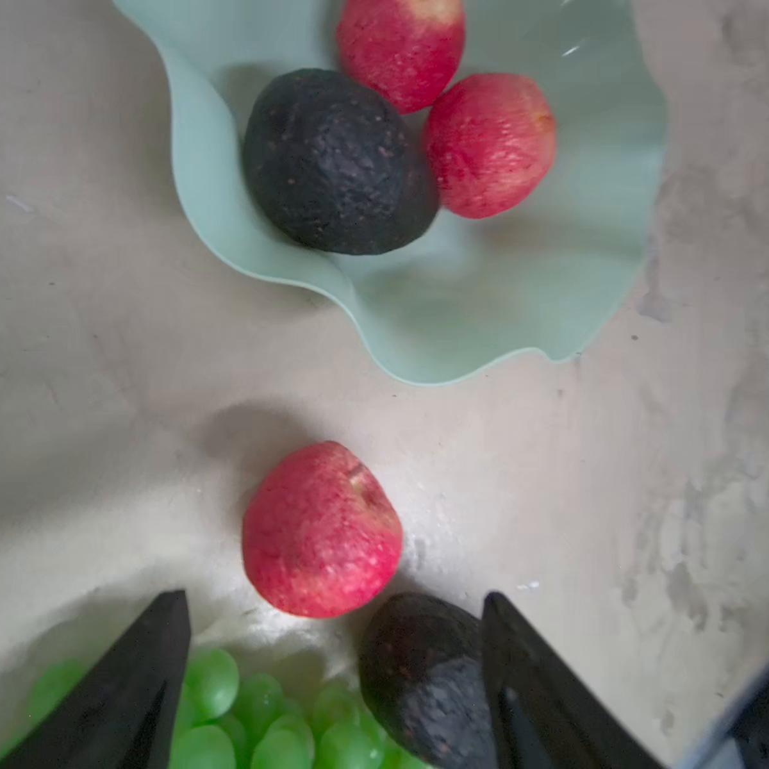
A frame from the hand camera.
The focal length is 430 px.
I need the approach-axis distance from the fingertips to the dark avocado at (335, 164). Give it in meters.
0.089 meters.
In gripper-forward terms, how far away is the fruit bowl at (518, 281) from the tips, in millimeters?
I'd say 135 millimeters.
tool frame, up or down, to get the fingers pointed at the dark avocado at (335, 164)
It's up in the gripper's frame.
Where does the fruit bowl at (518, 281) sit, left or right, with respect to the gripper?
Easy: right.
